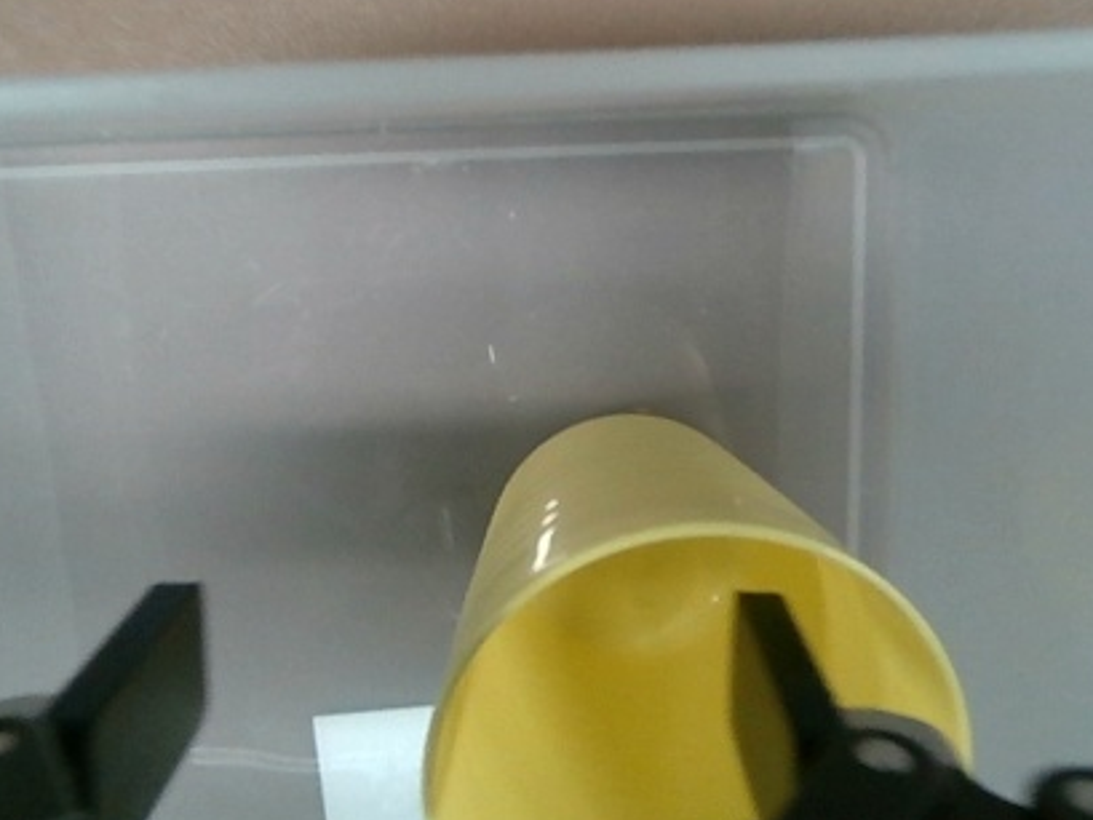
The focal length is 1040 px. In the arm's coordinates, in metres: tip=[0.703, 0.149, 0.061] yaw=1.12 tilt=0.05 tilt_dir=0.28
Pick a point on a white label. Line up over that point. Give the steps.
White label: at (372, 791)
Going straight down, the gripper lands at: (469, 661)
Offset right in the image ≈ -0.027 m
Offset up in the image ≈ -0.064 m
Image right, in the arm's axes = (cos(yaw), sin(yaw)) = (cos(1.12), sin(1.12)) = (0.436, 0.900)
Image up, in the arm's axes = (-sin(yaw), cos(yaw)) = (-0.900, 0.436)
Move = offset right × image right + offset up × image up = -0.027 × (0.436, 0.900) + (-0.064) × (-0.900, 0.436) = (0.046, -0.052) m
New position = tip + move = (0.703, 0.149) + (0.046, -0.052) = (0.749, 0.097) m
Length of the move = √(0.046² + (-0.052)²) = 0.069 m
Lined up before moving (within 0.02 m)? 0.069 ≥ 0.02, so no
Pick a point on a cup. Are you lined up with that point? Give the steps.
Cup: at (685, 687)
Going straight down, the gripper lands at: (469, 661)
Offset right in the image ≈ 0.042 m
Offset up in the image ≈ -0.031 m
Image right, in the arm's axes = (cos(yaw), sin(yaw)) = (cos(1.12), sin(1.12)) = (0.436, 0.900)
Image up, in the arm's axes = (-sin(yaw), cos(yaw)) = (-0.900, 0.436)
Move = offset right × image right + offset up × image up = 0.042 × (0.436, 0.900) + (-0.031) × (-0.900, 0.436) = (0.046, 0.024) m
New position = tip + move = (0.703, 0.149) + (0.046, 0.024) = (0.749, 0.173) m
Length of the move = √(0.046² + 0.024²) = 0.052 m
Lined up (within 0.02 m)? 0.052 ≥ 0.02, so no
